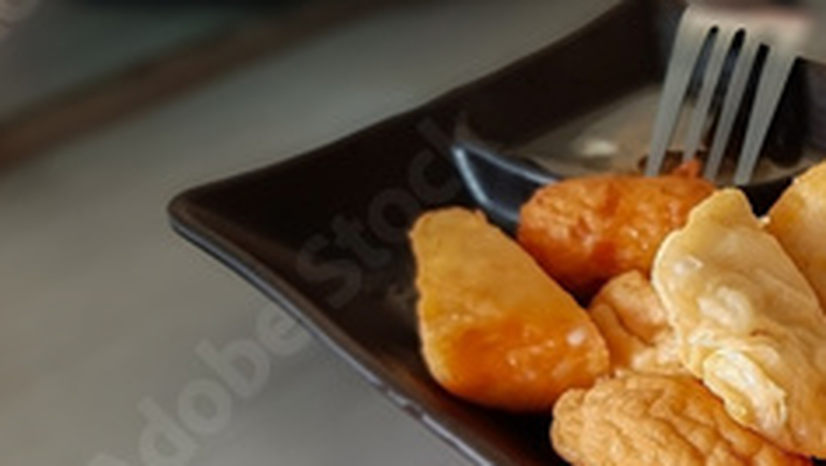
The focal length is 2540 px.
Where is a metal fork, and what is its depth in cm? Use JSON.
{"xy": [726, 85], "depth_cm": 47.2}
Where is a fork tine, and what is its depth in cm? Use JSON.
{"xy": [673, 85], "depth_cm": 47.2}
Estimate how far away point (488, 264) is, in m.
0.432
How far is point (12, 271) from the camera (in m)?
0.513
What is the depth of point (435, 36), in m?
0.569
